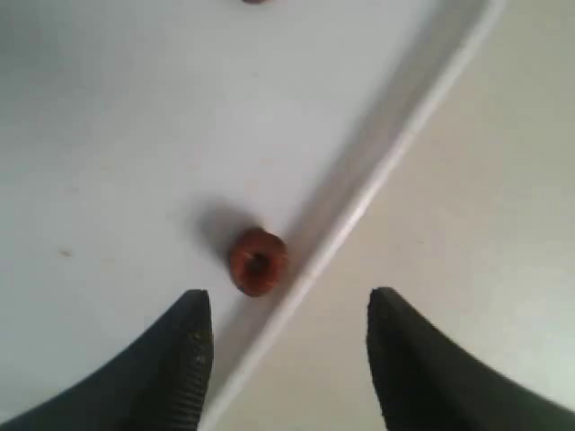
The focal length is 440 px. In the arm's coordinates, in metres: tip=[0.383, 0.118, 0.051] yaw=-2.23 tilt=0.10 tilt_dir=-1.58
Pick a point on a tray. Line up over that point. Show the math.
Tray: at (171, 125)
Spot straight below the gripper: (276, 241)
Offset right in the picture ≈ -0.040 m
Offset up in the picture ≈ 0.044 m
Picture right, in the arm's axes = (cos(yaw), sin(yaw)) = (cos(-2.23), sin(-2.23)) = (-0.612, -0.790)
Picture up, in the arm's axes = (-sin(yaw), cos(yaw)) = (0.790, -0.612)
Move = offset right × picture right + offset up × picture up = -0.040 × (-0.612, -0.790) + 0.044 × (0.790, -0.612) = (0.059, 0.005) m
Goal = tip + move = (0.383, 0.118) + (0.059, 0.005) = (0.442, 0.123) m
Distance to move = √(0.059² + 0.005²) = 0.059 m
Lined up before moving (within 0.02 m)? 0.059 ≥ 0.02, so no
